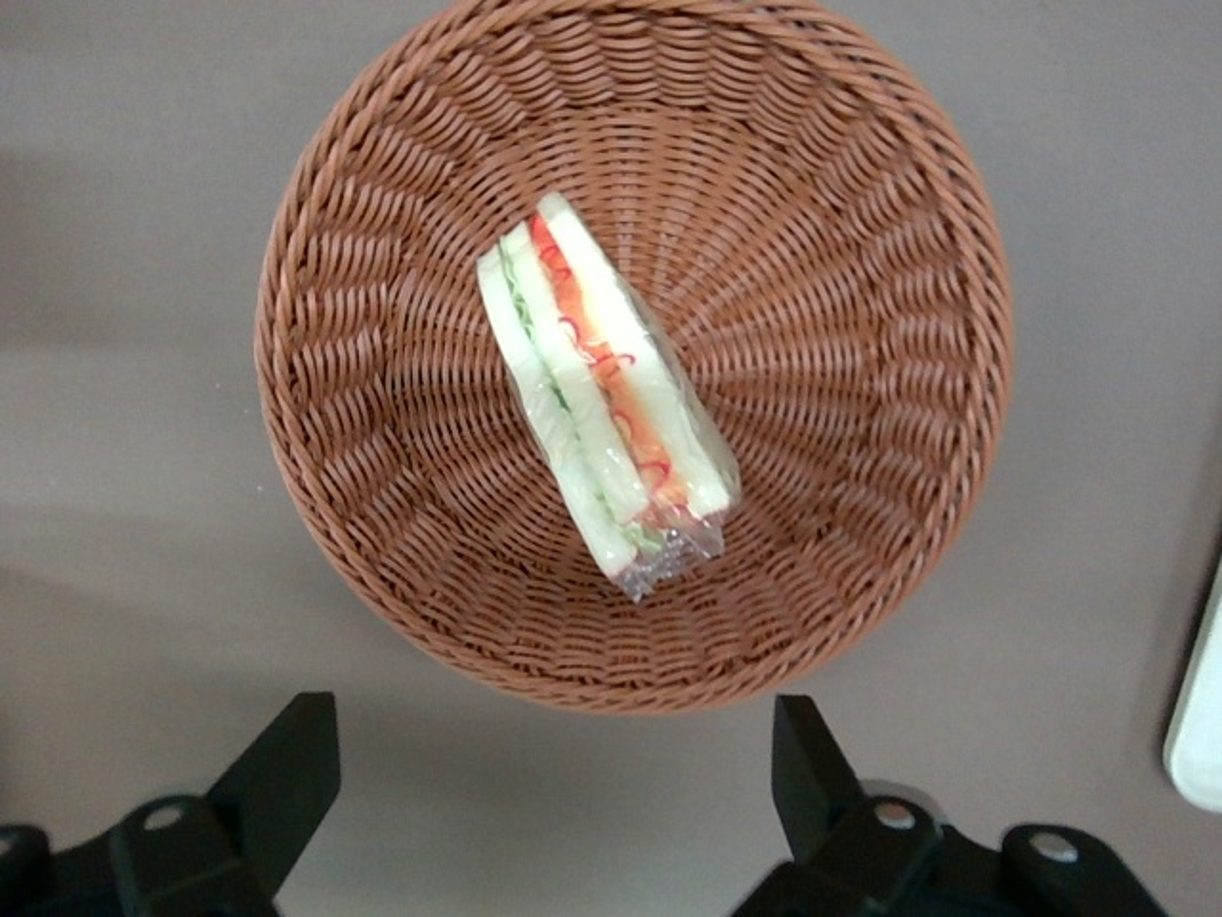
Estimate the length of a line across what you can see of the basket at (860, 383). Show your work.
True span ~ 29.0 cm
Edges: (256, 356), (1011, 356)
Span in pixels = 1011 - 256 = 755 px
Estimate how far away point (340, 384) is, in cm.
31.7
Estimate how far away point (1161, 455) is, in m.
0.345
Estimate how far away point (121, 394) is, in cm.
35.0
